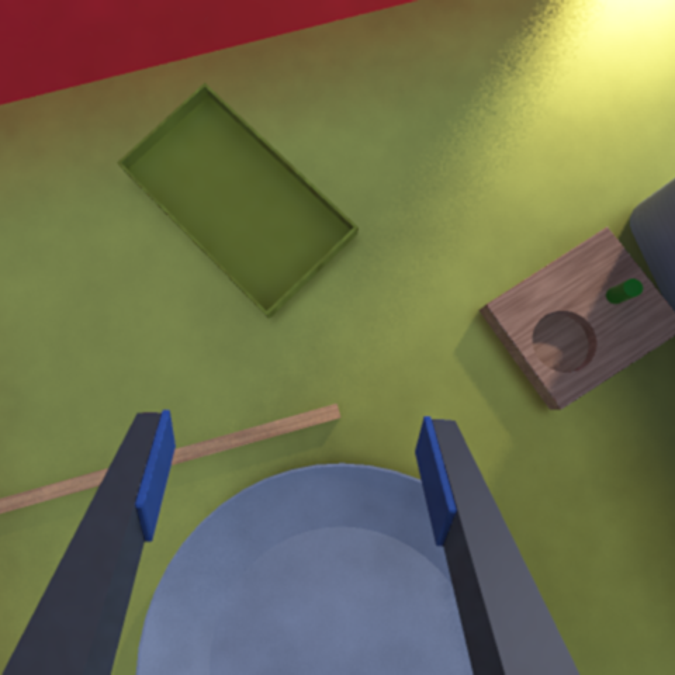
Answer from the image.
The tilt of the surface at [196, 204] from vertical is 90 degrees.
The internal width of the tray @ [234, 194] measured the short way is 72mm.
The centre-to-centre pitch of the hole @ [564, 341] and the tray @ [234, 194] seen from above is 209mm.
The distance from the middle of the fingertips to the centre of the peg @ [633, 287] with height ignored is 179mm.
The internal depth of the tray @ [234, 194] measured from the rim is 10mm.
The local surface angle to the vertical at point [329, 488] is 68 degrees.
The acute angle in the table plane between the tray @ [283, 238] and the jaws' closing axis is 44 degrees.
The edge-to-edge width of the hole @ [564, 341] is 35mm.
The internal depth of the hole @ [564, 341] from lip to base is 10mm.
